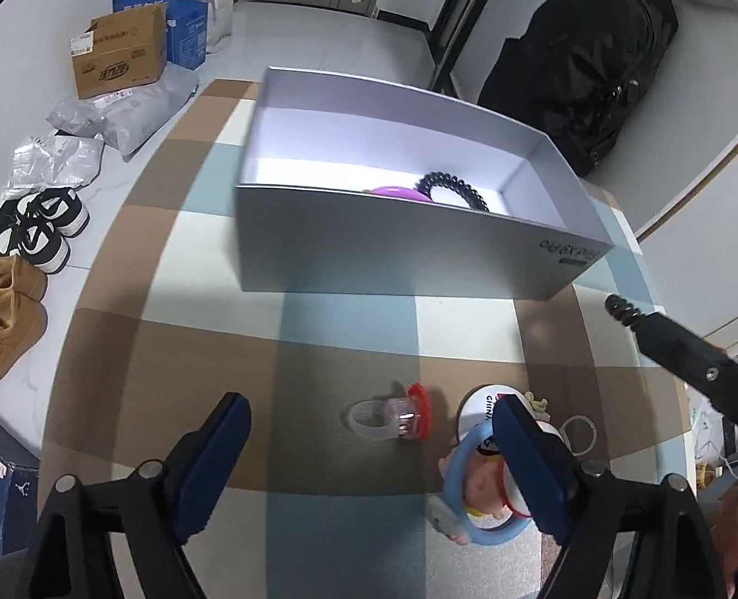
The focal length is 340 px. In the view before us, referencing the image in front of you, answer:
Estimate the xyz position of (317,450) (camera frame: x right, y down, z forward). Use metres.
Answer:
(-0.020, 0.058, 0.120)

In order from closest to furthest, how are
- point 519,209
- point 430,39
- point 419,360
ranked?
point 419,360, point 519,209, point 430,39

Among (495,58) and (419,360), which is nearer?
(419,360)

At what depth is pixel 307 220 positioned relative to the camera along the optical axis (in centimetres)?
11.0

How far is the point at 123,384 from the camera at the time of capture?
0.354ft

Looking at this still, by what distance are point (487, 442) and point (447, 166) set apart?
0.17 metres

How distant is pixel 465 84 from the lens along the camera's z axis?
1.04 meters

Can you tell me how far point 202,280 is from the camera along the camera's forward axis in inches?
5.52

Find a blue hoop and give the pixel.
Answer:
[472, 491]

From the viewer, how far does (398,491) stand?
0.392 feet

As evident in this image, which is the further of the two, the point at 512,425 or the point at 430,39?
the point at 430,39

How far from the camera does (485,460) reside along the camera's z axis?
11.3 cm

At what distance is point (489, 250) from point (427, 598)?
15.2 centimetres

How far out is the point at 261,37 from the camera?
1177mm

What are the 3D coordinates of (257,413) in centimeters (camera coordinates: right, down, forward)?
(-4.3, 4.4, 12.1)

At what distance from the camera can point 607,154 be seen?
42.4 centimetres

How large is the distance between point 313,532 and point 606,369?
20.1 centimetres

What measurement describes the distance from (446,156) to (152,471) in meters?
0.22
